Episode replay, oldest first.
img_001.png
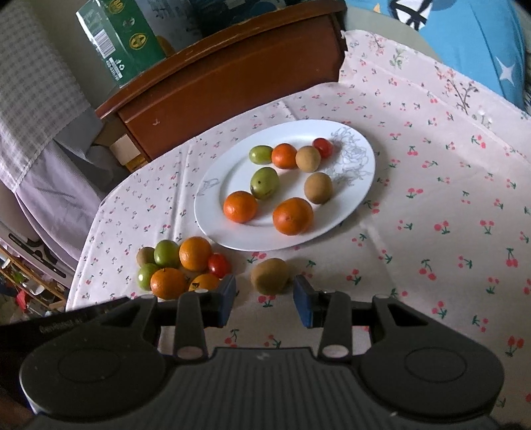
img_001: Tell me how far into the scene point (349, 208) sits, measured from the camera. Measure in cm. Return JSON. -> {"result_cm": 19.5}
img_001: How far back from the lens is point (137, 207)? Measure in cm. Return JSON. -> {"result_cm": 37.3}
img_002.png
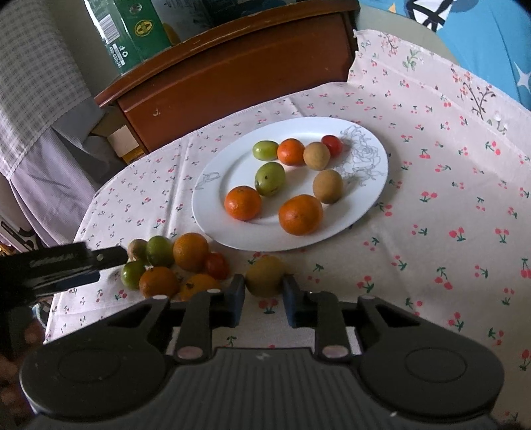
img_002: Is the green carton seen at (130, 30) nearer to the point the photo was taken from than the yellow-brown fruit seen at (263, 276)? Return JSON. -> {"result": false}
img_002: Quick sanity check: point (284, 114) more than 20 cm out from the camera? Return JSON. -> {"result": true}
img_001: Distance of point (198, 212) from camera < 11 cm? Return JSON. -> {"result": false}
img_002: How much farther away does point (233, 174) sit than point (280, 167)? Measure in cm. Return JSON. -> {"result_cm": 5.5}
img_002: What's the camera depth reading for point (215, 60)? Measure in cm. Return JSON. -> {"result_cm": 33.6}
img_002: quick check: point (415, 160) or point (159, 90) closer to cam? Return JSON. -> {"result": "point (415, 160)"}
